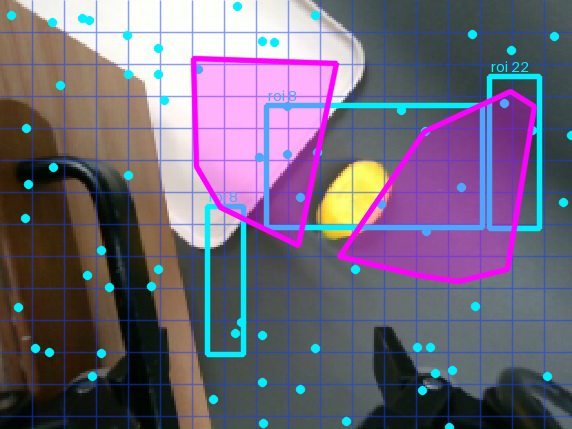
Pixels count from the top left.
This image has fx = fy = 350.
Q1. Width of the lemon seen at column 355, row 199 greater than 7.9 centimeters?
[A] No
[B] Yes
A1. A

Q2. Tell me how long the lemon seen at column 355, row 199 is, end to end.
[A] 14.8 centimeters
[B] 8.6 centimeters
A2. B

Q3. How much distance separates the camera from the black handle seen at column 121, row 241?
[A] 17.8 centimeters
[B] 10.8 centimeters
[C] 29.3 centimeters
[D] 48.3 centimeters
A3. B

